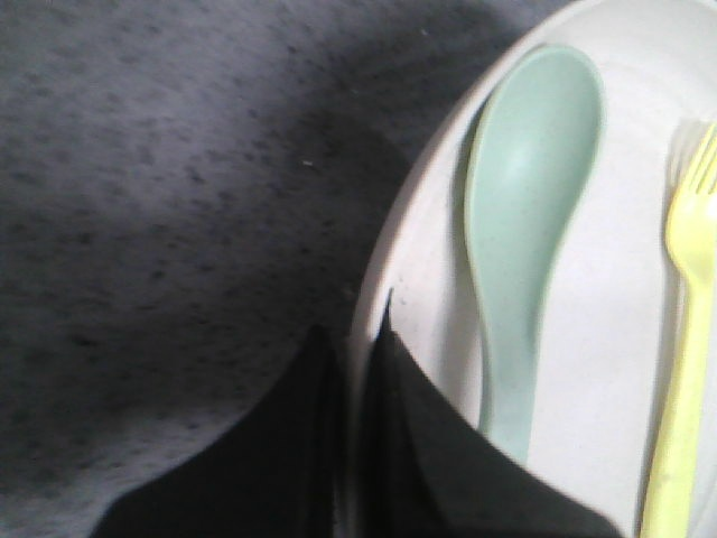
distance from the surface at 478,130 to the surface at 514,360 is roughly 7.0 centimetres
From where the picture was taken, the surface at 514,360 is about 16.8 centimetres away.
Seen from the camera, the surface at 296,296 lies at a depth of 17.7 centimetres.
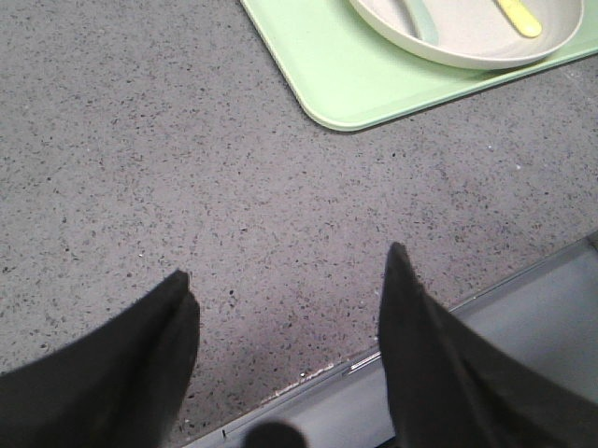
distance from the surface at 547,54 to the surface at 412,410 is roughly 35.9 centimetres
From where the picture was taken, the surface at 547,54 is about 36.6 centimetres away.
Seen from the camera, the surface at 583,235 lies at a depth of 32.4 centimetres.
